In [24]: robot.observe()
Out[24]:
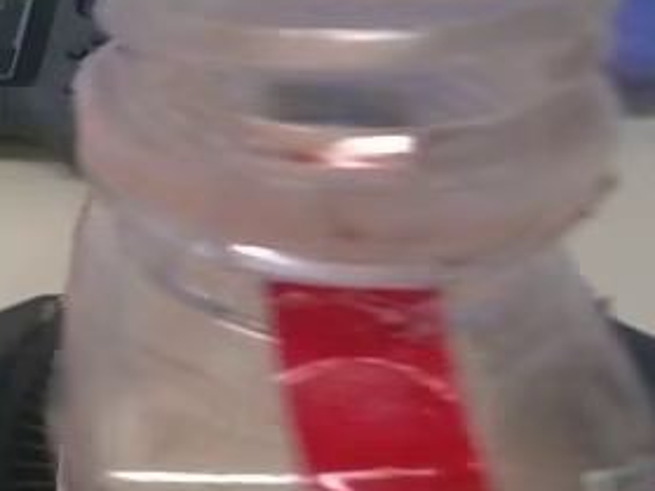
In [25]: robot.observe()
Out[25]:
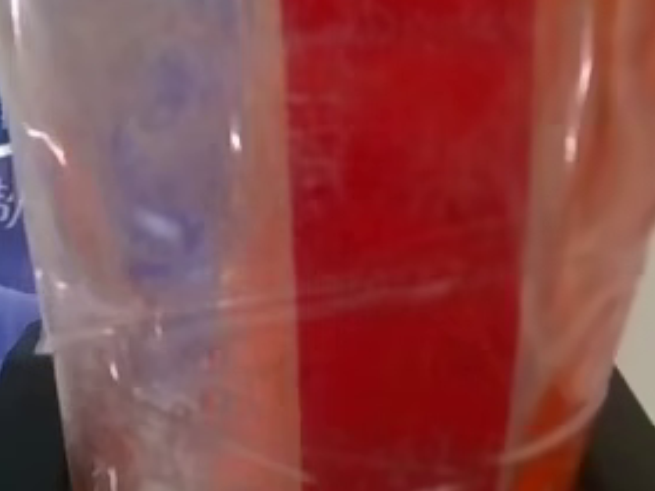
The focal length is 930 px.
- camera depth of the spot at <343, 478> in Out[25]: 6.1 cm
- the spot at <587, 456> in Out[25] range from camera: 6.9 cm
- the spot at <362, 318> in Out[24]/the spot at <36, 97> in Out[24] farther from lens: the spot at <36, 97> in Out[24]
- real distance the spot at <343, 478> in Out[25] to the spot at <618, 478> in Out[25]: 2.0 cm
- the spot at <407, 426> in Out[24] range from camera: 6.6 cm
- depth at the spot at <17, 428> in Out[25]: 6.8 cm
